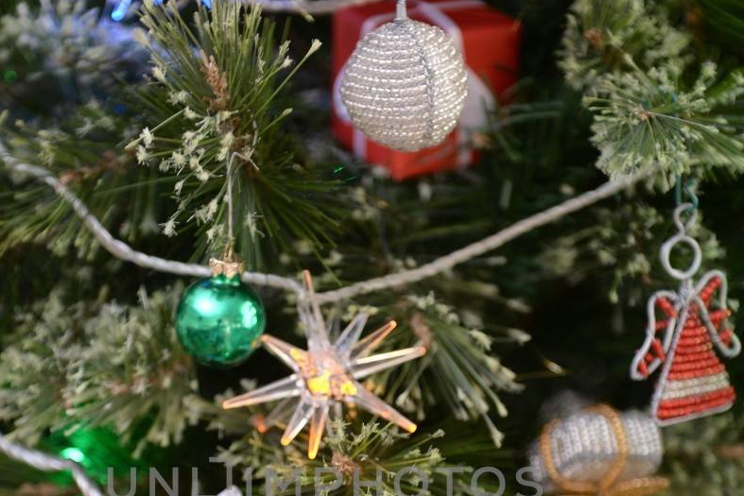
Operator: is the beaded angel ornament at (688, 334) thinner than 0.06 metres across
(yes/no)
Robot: yes
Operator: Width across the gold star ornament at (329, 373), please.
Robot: It's about 0.067 metres across.
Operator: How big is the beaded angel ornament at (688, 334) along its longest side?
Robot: 0.076 metres, roughly.
